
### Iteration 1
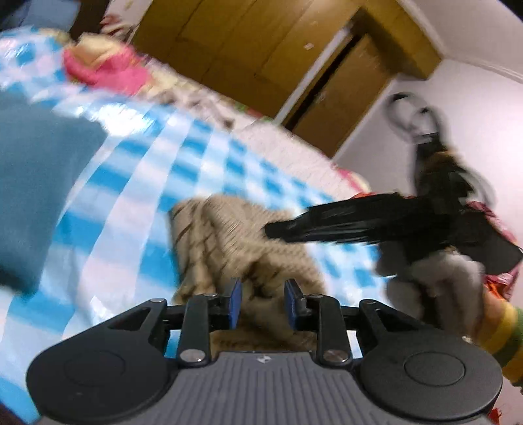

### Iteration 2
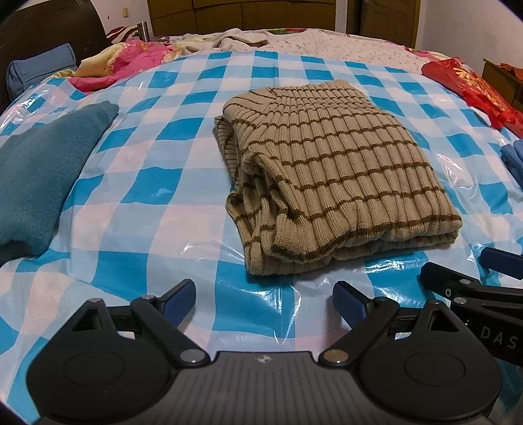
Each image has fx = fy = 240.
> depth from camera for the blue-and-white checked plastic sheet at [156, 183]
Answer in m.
0.23
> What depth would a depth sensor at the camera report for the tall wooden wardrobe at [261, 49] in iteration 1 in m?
1.79
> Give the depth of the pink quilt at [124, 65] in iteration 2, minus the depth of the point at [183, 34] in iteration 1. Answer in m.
-0.98
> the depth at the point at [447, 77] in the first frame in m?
1.69
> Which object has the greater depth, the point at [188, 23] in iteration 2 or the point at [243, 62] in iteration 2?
point at [188, 23] in iteration 2
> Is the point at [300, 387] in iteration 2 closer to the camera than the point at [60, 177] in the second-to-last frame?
Yes.
